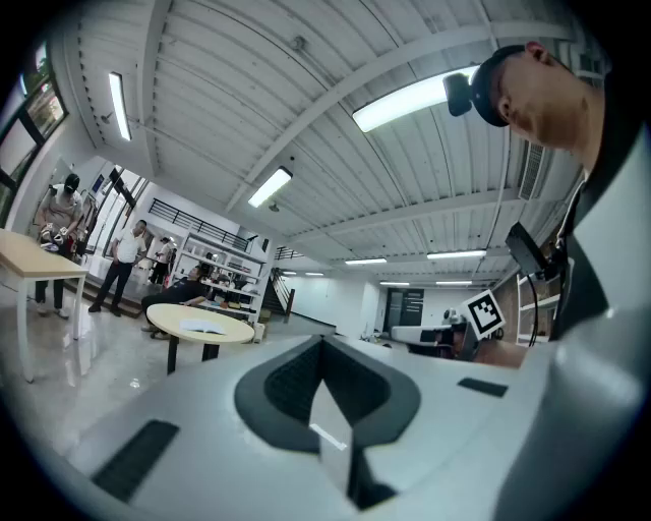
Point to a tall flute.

not in view

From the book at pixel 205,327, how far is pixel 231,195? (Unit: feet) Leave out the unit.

9.4

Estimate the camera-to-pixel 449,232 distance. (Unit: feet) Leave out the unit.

8.1

